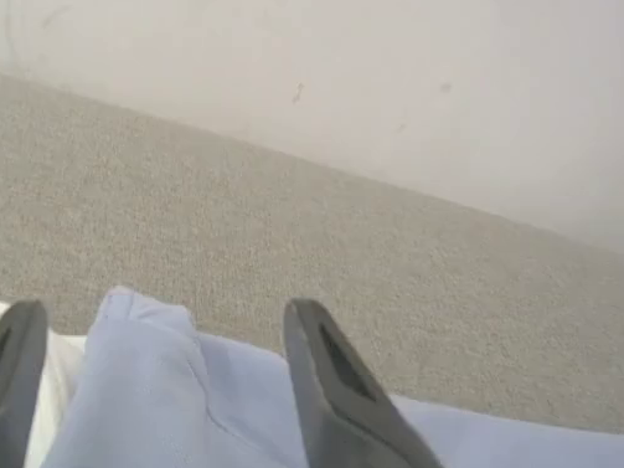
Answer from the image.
Can you tell how far point (191, 232) is from the camera? Use cm. Format: JSON
Answer:
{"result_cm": 31.7}
Work out how far point (254, 212) is from the camera's viewpoint. Use cm. Format: JSON
Answer:
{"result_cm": 35.8}
From this vantage point, how far off is point (589, 221)? Use cm. Format: JSON
Answer:
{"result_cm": 73.0}
I want to know how far point (191, 232) is from point (204, 14). Use cm. Format: JSON
Answer:
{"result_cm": 28.3}
